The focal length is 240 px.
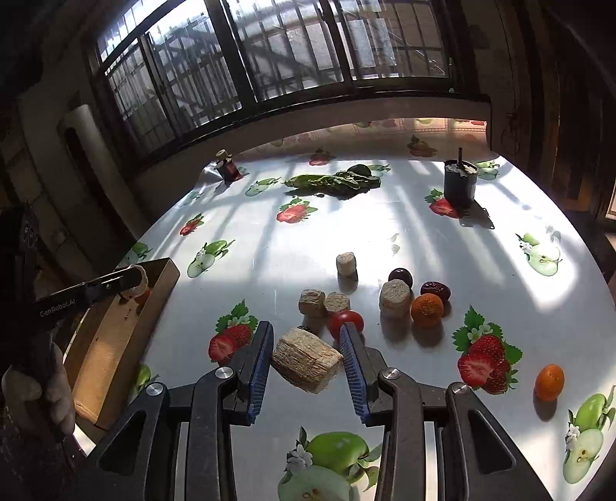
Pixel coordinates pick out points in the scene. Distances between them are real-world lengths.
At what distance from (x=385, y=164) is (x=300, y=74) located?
1.048 meters

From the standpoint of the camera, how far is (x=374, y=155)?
0.527m

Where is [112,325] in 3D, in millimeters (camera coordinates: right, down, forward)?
(-354, 110, 320)

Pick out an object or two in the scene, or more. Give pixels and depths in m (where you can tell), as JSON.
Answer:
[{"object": "red tomato", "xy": [343, 318]}, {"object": "dark cup", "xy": [460, 183], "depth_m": 0.291}, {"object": "orange mandarin", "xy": [427, 310], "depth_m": 0.188}, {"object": "tan cylinder", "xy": [394, 298], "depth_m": 0.203}, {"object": "small bottle", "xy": [227, 165], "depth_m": 0.644}, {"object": "small pale cylinder", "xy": [346, 264], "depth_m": 0.262}]

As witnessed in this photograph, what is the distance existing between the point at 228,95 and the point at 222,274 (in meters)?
1.431

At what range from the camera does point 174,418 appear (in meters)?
0.057

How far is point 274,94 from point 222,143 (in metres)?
0.446

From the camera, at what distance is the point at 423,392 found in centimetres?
6.4

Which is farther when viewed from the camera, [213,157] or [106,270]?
[106,270]

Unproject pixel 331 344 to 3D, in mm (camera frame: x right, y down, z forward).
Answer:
(26, 76, 218)

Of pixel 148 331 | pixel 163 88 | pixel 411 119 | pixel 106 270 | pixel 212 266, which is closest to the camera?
pixel 148 331

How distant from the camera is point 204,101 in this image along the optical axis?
121.6cm

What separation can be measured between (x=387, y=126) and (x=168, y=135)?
5.676 feet

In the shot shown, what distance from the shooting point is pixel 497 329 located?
0.552 feet

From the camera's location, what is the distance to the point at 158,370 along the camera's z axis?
0.239 metres

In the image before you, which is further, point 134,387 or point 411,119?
point 411,119

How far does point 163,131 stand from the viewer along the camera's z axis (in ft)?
4.649

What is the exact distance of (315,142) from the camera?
0.598m
